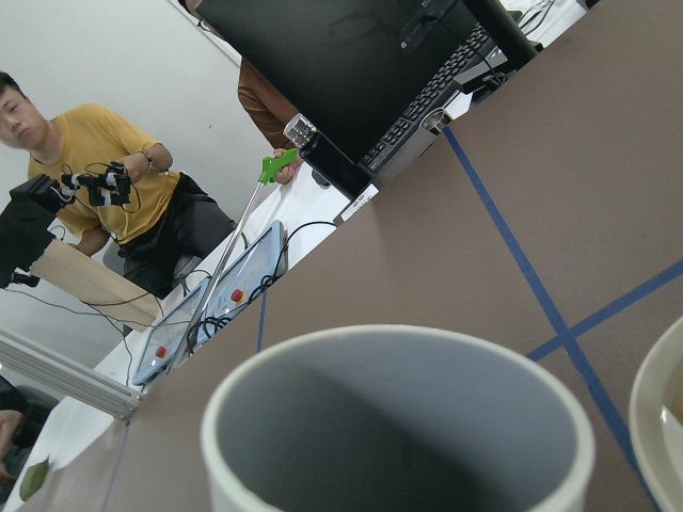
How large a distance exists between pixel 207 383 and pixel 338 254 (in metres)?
0.312

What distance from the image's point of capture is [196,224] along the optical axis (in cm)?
183.3

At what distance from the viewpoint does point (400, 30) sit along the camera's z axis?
726mm

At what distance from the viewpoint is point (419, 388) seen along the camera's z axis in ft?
0.519

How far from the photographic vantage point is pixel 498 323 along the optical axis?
1.414 feet

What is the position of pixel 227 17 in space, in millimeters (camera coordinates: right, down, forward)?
(-149, -308, 640)

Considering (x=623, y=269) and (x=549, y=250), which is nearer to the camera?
(x=623, y=269)

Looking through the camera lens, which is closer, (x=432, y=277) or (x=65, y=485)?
(x=432, y=277)

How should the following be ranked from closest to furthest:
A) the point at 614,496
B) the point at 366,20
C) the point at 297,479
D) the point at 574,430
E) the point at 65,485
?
the point at 574,430 → the point at 297,479 → the point at 614,496 → the point at 366,20 → the point at 65,485

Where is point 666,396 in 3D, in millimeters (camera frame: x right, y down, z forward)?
(119, 52, 181)

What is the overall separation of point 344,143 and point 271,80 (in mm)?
144

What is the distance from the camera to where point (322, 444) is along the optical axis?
6.19 inches

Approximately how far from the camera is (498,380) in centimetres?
14.5

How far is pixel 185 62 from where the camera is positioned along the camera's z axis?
8.057 feet

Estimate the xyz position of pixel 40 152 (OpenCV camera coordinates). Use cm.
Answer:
(-110.5, -37.4, 179.7)

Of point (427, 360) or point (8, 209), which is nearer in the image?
point (427, 360)

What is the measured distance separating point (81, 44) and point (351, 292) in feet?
7.820

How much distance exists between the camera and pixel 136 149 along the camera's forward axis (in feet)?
6.225

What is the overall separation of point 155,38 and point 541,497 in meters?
2.685

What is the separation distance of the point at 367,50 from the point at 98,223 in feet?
5.428

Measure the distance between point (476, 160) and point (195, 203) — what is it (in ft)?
4.886

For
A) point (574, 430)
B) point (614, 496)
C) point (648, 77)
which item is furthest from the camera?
point (648, 77)

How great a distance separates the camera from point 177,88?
2.523 m
